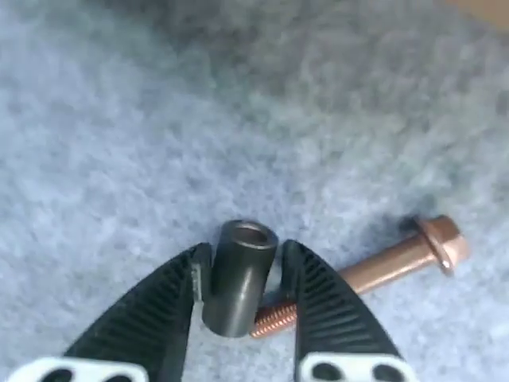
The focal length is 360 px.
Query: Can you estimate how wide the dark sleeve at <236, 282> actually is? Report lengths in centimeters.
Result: 1.8 centimeters
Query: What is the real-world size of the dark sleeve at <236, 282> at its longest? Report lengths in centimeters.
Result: 3.8 centimeters
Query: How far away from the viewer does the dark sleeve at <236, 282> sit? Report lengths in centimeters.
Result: 10.9 centimeters
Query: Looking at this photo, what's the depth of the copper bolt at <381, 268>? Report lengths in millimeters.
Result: 114 millimeters
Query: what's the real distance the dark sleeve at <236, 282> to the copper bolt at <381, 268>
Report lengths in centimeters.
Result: 4.6 centimeters
